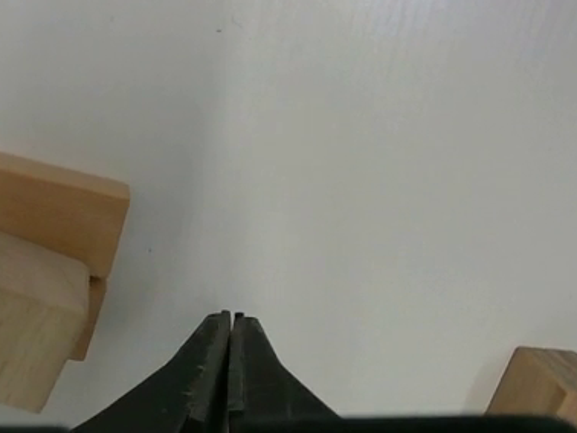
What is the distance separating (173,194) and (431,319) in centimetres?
10.4

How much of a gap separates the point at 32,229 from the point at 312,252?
0.084 meters

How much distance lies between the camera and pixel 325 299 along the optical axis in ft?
0.655

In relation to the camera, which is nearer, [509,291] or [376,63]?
[376,63]

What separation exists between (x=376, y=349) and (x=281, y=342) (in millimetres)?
36

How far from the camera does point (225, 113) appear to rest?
16.8cm

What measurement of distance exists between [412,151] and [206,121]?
65mm

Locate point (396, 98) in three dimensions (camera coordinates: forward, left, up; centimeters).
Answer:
(18.1, -3.1, 3.5)

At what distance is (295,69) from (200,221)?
51 millimetres

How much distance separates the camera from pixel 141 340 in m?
0.186

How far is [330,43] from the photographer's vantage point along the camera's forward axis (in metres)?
0.169

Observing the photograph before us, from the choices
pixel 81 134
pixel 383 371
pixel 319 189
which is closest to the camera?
pixel 81 134

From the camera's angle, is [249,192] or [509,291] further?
[509,291]

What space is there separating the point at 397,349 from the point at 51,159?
0.134m

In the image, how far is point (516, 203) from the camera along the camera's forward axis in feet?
0.678

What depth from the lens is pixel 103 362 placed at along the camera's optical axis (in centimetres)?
18.5

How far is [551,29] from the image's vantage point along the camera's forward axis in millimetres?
187

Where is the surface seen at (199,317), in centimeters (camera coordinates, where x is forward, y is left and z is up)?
(18.9, 2.9, -3.3)

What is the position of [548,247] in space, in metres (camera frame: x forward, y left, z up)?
(0.218, -0.093, -0.011)

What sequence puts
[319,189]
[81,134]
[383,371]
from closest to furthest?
[81,134] → [319,189] → [383,371]

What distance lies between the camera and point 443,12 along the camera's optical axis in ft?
0.575

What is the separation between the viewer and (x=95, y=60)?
15.4 cm

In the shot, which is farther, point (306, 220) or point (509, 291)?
point (509, 291)
